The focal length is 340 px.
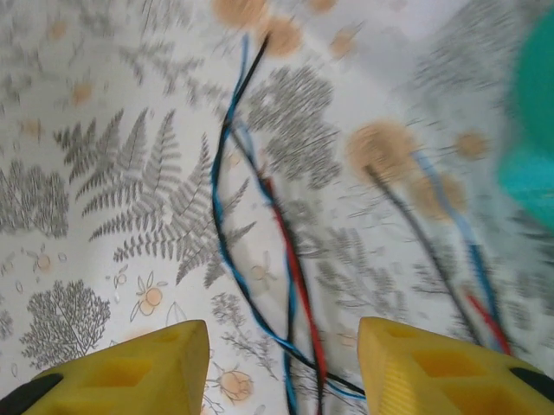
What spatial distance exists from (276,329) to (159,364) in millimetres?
137

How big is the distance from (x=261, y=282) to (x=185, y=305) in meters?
0.049

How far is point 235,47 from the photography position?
0.758 ft

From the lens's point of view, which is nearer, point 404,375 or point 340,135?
point 404,375

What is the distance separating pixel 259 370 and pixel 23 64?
275 mm

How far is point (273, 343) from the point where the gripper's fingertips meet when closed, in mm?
111

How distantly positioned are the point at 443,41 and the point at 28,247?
0.304 meters

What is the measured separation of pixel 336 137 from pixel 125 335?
0.587 feet

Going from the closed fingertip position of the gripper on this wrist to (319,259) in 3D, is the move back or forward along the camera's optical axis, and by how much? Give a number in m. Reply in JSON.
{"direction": "forward", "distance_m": 0.107}

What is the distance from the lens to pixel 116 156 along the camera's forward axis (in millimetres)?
228

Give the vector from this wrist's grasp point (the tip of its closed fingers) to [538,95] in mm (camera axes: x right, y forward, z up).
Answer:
(75, 4, 68)

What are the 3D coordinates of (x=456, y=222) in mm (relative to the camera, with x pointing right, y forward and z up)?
(103, 195, -9)

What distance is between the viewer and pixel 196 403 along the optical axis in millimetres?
82

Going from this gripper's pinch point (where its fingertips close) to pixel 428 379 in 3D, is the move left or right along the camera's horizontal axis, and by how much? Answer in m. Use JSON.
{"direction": "right", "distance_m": 0.026}

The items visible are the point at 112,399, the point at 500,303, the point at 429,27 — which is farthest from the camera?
the point at 429,27

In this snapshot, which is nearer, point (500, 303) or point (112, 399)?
point (112, 399)

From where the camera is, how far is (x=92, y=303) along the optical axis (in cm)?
21.2

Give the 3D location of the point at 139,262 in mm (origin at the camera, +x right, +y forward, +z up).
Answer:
(-88, 213, -35)

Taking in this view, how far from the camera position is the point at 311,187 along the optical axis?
8.21 inches

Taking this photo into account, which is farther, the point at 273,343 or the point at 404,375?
the point at 273,343

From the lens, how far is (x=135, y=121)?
231mm

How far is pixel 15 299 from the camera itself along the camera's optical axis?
218mm

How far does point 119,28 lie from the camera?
0.804 feet

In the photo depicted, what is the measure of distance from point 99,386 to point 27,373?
206mm

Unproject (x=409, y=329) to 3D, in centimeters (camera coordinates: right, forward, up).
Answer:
(3.1, 8.1, -3.0)

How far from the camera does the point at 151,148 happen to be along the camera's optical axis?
0.226m

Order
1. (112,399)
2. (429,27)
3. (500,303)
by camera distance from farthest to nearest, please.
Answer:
(429,27), (500,303), (112,399)
